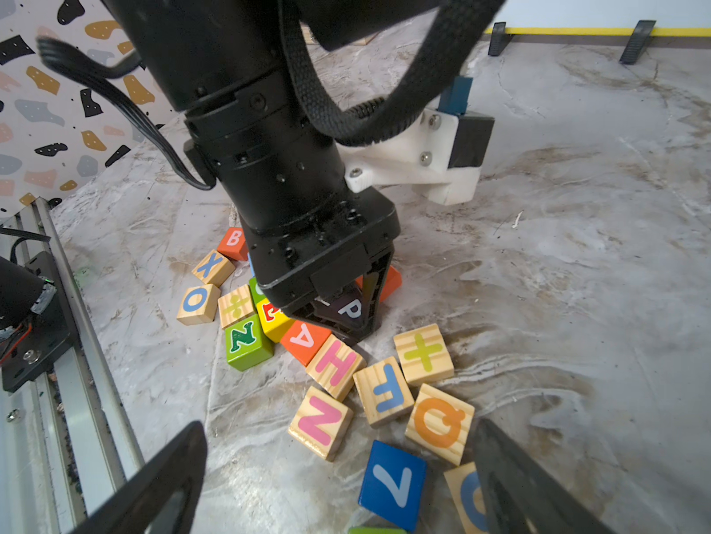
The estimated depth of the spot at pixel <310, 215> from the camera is 132 mm.
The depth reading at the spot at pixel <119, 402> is 241 mm.
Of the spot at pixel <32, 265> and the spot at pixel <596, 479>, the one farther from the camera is the spot at pixel <32, 265>.
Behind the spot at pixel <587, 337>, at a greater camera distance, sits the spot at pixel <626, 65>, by 125 mm.
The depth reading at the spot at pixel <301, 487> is 177 mm.
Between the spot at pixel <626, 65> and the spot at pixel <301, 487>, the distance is 454 mm.
